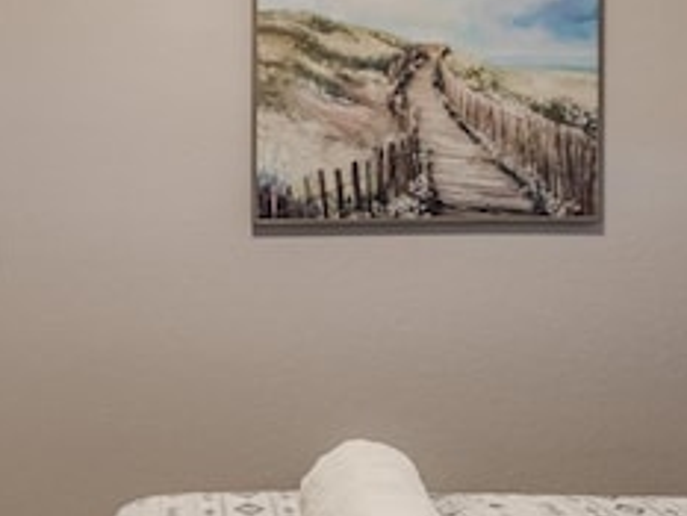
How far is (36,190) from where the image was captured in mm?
3101

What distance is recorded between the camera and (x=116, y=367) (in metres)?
3.16

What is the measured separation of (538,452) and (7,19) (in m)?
1.80

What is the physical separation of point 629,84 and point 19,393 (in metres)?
1.78

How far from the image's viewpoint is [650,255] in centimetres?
334

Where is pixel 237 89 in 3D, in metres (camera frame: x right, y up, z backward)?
(-0.28, 0.44, -3.15)

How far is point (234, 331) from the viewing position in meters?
3.21

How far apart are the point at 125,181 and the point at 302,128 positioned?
48cm

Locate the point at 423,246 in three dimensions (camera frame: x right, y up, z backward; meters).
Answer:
(0.20, 0.03, -3.26)

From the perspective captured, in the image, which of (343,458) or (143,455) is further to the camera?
(143,455)

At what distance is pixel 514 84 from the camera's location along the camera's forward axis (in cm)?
323

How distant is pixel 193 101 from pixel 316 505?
1639 mm

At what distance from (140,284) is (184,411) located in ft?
1.16

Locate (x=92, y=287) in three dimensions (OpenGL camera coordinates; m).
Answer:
(-0.66, -0.08, -3.14)

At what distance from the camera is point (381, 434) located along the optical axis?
10.7 ft

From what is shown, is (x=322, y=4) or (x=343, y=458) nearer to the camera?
(x=343, y=458)

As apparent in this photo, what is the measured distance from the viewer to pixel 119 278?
3.15m

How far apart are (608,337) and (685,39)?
2.61ft

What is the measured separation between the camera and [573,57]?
3.24 meters

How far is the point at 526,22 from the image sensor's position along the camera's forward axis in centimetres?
322
